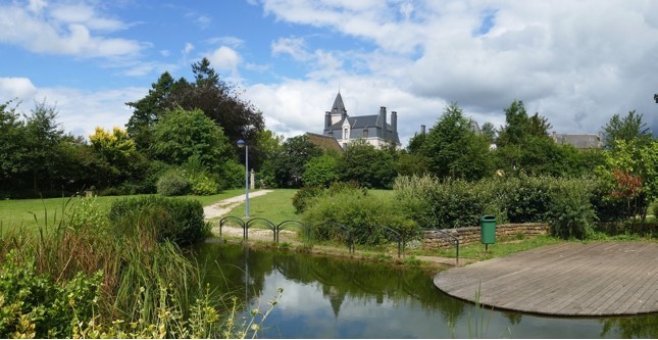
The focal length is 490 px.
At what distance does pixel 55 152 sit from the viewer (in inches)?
1094

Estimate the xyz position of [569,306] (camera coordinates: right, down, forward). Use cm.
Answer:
(356, 202, 723)

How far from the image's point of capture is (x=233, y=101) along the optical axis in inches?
1655

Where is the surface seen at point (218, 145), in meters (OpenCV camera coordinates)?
(-7.80, -1.73, 34.62)

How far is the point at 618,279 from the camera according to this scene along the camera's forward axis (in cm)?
922

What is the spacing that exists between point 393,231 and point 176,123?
24.9 metres

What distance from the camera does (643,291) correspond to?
8.20 metres

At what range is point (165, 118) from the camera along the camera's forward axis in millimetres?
36125

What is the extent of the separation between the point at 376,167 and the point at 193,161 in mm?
17342

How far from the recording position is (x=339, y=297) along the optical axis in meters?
8.30

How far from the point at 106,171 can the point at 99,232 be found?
26.4m

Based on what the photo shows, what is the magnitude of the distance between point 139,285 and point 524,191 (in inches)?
546

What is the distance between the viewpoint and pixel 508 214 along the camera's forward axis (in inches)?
644

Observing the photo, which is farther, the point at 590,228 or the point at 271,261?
the point at 590,228

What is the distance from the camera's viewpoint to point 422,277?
9922 millimetres

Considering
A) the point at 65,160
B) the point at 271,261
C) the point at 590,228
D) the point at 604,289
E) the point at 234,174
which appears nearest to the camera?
the point at 604,289

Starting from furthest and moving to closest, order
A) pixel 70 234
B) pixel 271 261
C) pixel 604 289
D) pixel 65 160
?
pixel 65 160 > pixel 271 261 > pixel 604 289 > pixel 70 234

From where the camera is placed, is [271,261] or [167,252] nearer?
[167,252]

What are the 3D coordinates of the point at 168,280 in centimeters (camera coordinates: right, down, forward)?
(-176, 121, 537)

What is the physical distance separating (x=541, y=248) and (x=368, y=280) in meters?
6.18

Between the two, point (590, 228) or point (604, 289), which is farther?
point (590, 228)

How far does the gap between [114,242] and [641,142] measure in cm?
1809

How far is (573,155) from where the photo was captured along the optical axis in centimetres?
3319
